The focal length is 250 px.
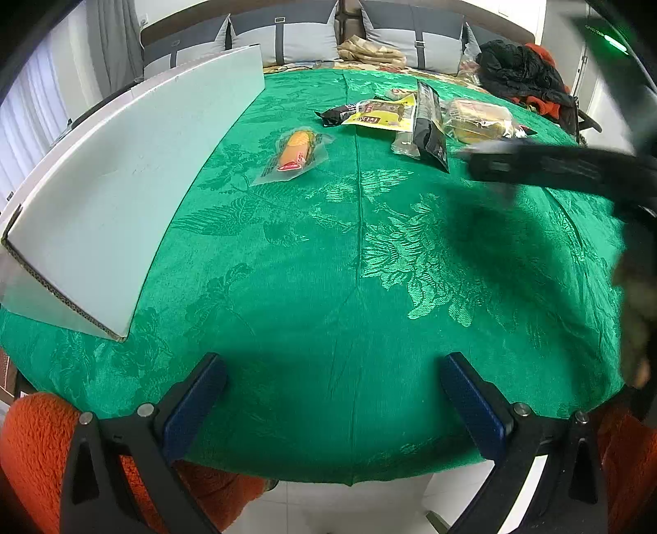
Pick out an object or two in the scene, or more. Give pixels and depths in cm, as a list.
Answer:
- white cardboard box (123, 185): 11.1 cm
- corn snack (296, 152): 18.7 cm

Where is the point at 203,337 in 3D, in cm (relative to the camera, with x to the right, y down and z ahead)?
(-6.9, 3.0, 12.2)

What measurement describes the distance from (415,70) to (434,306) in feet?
4.405

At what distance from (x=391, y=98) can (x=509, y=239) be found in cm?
31.2

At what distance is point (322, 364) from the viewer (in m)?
0.116

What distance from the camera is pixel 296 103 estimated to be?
0.308 m

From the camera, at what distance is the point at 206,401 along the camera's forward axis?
0.283ft

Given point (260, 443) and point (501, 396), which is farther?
point (260, 443)

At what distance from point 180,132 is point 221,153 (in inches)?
2.69

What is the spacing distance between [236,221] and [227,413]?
0.126 m

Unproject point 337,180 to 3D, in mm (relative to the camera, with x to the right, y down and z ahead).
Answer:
(4, -80, 191)

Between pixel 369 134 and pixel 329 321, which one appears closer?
pixel 329 321

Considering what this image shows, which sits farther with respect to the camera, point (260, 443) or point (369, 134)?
point (369, 134)

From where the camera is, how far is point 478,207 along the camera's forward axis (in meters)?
0.177

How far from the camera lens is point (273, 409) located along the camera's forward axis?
10.4cm

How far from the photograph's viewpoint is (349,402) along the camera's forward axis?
10.6 centimetres

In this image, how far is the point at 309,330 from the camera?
125mm

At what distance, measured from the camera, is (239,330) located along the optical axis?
0.410 feet
